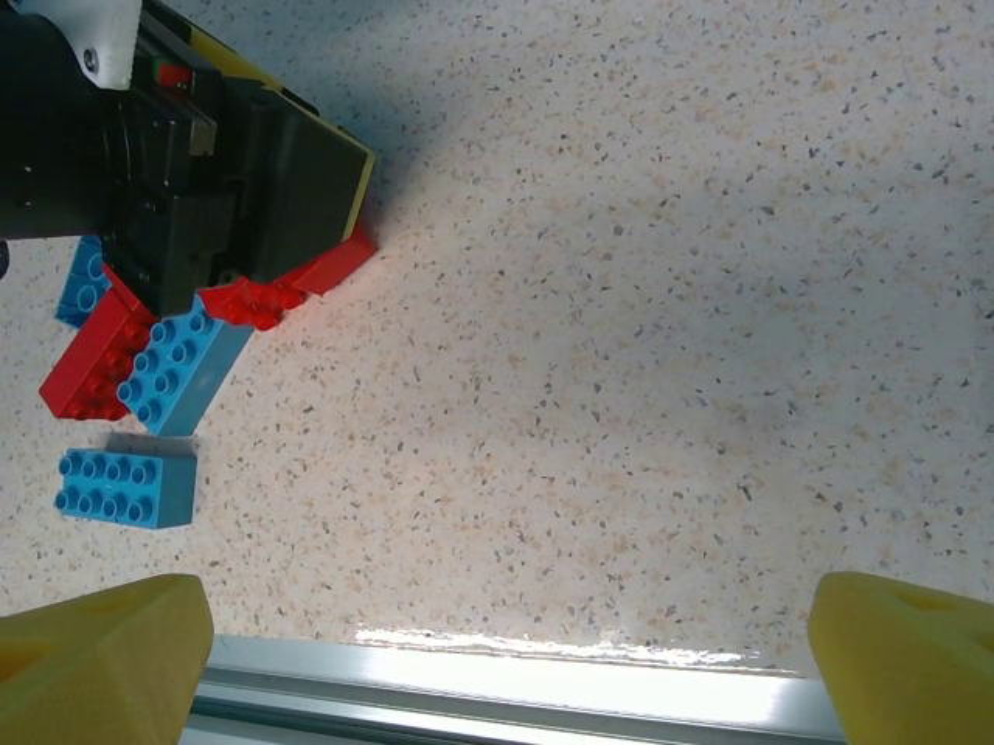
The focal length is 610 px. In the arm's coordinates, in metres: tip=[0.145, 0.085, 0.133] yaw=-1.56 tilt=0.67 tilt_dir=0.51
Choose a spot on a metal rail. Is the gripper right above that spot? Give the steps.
Metal rail: at (513, 683)
Where the gripper would land: (636, 517)
Gap right in the image: about -0.047 m
Gap up in the image: about -0.061 m
Image right, in the arm's axes = (cos(yaw), sin(yaw)) = (cos(-1.56), sin(-1.56)) = (0.011, -1.000)
Image up, in the arm's axes = (-sin(yaw), cos(yaw)) = (1.000, 0.011)
Move = gap right * image right + gap up * image up = -0.047 * (0.011, -1.000) + (-0.061) * (1.000, 0.011) = (-0.062, 0.046) m
Target = tip + move = (0.145, 0.085) + (-0.062, 0.046) = (0.083, 0.131) m
Distance to move = sqrt((-0.062)^2 + 0.046^2) = 0.077 m
Lined up (within 0.02 m)? 0.077 >= 0.02, so no
